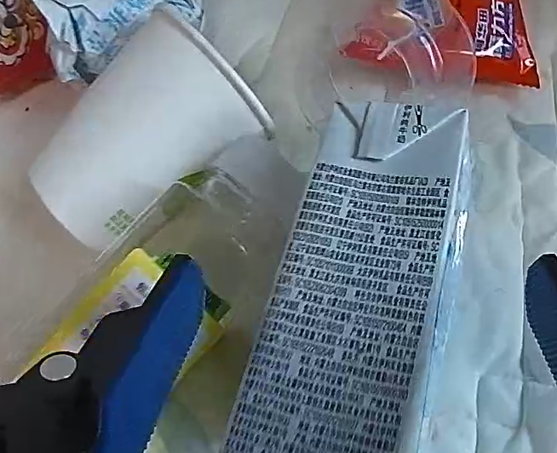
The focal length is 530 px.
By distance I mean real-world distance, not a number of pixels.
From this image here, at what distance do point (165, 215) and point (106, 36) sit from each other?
0.273 ft

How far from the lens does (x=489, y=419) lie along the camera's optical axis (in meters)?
0.158

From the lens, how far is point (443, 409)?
0.537 feet

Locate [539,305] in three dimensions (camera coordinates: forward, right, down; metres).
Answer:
(0.101, 0.054, 0.019)

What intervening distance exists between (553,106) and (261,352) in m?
0.165

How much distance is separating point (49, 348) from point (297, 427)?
78 millimetres

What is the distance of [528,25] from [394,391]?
20.1 centimetres

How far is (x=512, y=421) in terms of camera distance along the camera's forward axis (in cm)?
15.5

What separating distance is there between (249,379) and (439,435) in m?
0.079

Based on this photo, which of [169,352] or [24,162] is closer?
[169,352]

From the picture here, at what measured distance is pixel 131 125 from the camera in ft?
0.587

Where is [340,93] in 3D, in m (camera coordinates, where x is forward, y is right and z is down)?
(0.232, 0.028, -0.060)

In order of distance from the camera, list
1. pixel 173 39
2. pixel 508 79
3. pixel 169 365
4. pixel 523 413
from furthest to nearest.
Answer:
pixel 508 79 > pixel 173 39 > pixel 523 413 > pixel 169 365

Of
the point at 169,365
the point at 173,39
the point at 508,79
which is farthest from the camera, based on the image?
the point at 508,79

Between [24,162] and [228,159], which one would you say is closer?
[228,159]

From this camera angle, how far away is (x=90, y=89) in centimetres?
19.0

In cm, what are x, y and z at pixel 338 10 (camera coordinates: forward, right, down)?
(25.7, 3.0, -11.3)

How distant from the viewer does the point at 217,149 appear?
0.609 ft

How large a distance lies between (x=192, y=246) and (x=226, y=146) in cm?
4.8

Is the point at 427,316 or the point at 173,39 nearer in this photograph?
the point at 427,316

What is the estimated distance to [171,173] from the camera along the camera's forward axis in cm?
18.5

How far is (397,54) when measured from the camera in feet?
0.697

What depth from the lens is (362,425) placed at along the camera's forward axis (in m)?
0.108
